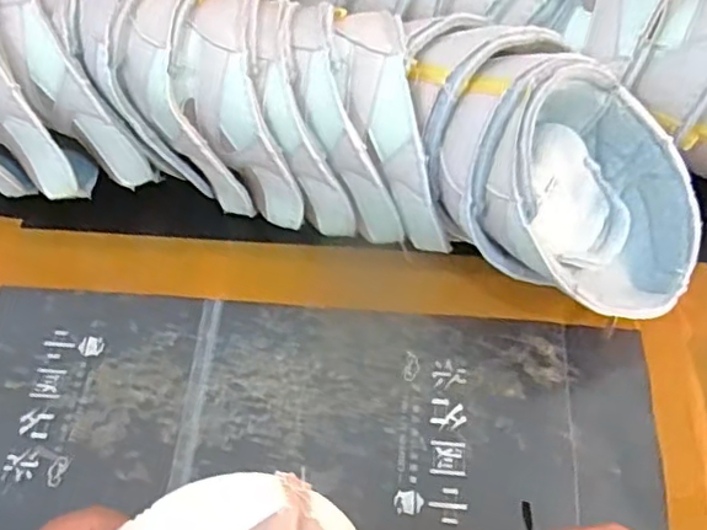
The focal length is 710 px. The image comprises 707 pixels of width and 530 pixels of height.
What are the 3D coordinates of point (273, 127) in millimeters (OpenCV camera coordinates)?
(-40, -67, 363)

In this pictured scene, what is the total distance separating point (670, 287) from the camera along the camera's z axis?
1.221 feet

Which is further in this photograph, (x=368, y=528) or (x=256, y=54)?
(x=256, y=54)

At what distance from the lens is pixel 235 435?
0.35 m

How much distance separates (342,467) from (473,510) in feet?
0.21

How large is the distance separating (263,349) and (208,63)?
14.6cm

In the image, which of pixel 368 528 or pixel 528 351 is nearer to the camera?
pixel 368 528

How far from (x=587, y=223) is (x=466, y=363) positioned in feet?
0.31

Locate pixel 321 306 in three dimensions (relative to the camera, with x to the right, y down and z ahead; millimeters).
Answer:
(-18, 24, 396)

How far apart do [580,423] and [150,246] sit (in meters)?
0.27

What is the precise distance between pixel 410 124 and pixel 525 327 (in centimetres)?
12.4

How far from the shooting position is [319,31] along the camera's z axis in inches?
14.46

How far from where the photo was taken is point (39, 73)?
0.37 metres

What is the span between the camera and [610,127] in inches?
15.08

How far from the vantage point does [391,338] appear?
1.247 ft

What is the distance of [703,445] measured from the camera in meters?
0.35

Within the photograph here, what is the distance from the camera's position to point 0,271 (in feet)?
1.34

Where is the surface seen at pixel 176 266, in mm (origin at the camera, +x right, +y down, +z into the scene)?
(-106, 1, 420)

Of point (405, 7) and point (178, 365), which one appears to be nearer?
point (178, 365)

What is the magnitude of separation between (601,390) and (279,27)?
0.24 meters

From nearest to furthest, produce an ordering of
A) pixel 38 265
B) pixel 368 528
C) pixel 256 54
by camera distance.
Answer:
pixel 368 528 < pixel 256 54 < pixel 38 265

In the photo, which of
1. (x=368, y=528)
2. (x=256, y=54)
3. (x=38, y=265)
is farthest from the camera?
(x=38, y=265)

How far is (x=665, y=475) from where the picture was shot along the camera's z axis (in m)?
0.34
